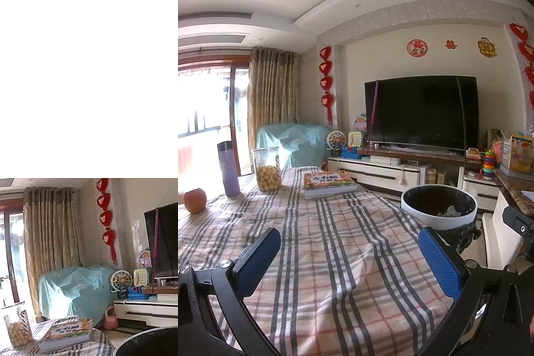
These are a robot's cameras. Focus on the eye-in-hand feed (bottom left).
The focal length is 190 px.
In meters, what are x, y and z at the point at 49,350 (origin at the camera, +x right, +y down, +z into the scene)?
(-0.127, 0.225, 0.504)

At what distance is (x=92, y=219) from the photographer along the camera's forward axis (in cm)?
297.7

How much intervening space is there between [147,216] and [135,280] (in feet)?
2.305

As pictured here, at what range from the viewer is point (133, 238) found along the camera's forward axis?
90.02 inches

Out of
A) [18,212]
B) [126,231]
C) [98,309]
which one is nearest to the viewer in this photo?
[98,309]

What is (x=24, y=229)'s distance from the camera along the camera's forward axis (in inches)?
108.09

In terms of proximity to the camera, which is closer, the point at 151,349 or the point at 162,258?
the point at 151,349

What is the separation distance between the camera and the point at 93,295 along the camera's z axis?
6.820ft

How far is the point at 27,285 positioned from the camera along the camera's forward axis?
2.780m

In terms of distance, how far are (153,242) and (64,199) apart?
197.5 centimetres

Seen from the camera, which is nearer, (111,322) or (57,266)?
(111,322)

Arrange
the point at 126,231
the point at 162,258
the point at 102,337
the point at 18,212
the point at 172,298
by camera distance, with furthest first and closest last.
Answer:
the point at 18,212 → the point at 126,231 → the point at 162,258 → the point at 172,298 → the point at 102,337

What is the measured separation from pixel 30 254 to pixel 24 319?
220.6 cm

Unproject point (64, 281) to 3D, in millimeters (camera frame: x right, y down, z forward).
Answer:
(-307, 169, 2435)

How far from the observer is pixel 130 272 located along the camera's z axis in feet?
7.661

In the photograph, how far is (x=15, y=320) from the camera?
644mm

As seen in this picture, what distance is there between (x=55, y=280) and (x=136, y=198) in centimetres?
141.8

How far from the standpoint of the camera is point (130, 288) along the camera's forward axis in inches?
80.11

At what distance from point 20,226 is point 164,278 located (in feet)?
8.944

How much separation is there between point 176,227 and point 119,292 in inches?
38.15

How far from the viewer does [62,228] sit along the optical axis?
308.0cm

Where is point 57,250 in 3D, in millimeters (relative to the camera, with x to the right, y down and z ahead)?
(-507, -274, 2991)

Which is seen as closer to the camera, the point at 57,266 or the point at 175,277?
the point at 175,277
